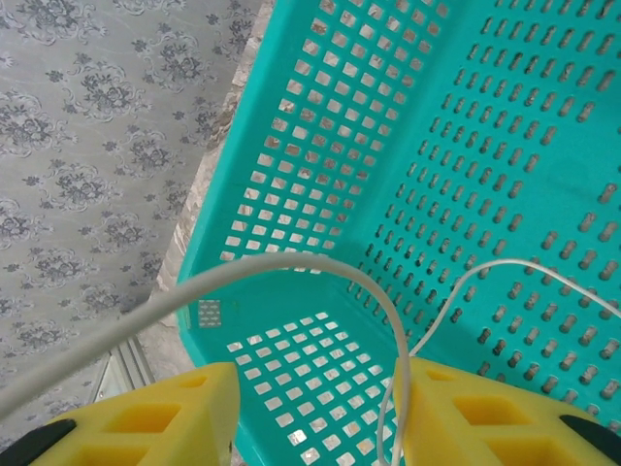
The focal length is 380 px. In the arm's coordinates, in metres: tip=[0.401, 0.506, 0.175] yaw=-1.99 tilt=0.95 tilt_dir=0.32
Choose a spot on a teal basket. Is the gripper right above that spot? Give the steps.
Teal basket: pixel (419, 141)
Going straight down, the gripper lands at: (506, 337)
Offset right in the image ≈ -0.036 m
Offset up in the image ≈ 0.120 m
Image right, in the arm's axes = (cos(yaw), sin(yaw)) = (cos(-1.99), sin(-1.99)) = (-0.407, -0.913)
Image up, in the arm's axes = (-sin(yaw), cos(yaw)) = (0.913, -0.407)
Move = offset right × image right + offset up × image up = -0.036 × (-0.407, -0.913) + 0.120 × (0.913, -0.407) = (0.124, -0.016) m
Target = tip + move = (0.401, 0.506) + (0.124, -0.016) = (0.525, 0.490) m
Length of the move = √(0.124² + (-0.016)²) = 0.125 m
Lined up (within 0.02 m)? 0.125 ≥ 0.02, so no
